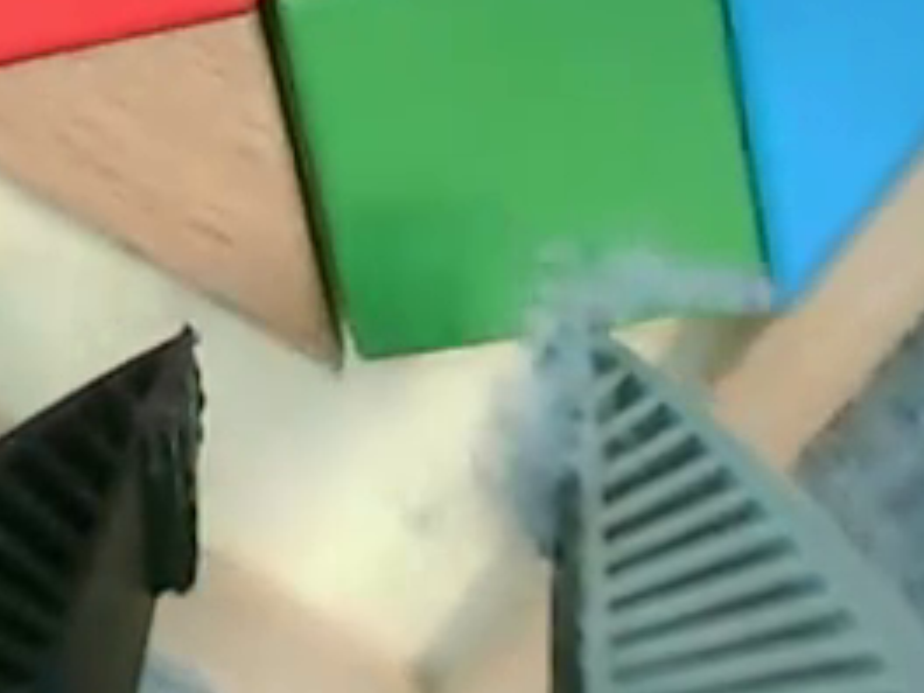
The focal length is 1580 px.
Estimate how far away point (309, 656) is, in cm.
15.9
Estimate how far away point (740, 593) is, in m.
0.09
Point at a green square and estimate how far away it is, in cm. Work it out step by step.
Location: (512, 106)
Endpoints: (310, 174), (737, 96)
Apparent span = √((737 - 310)² + (174 - 96)²) = 434 px
Physical span ≈ 3.6 cm
Depth = focal length · physical span / apparent span = 1580 · 3.6 / 434 = 13.1 cm
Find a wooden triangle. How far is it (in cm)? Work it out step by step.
Location: (148, 134)
Endpoints: (106, 232), (232, 18)
Apparent span = √((232 - 106)² + (232 - 18)²) = 248 px
Physical span ≈ 2.3 cm
Depth = focal length · physical span / apparent span = 1580 · 2.3 / 248 = 14.7 cm
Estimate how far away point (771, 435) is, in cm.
14.1
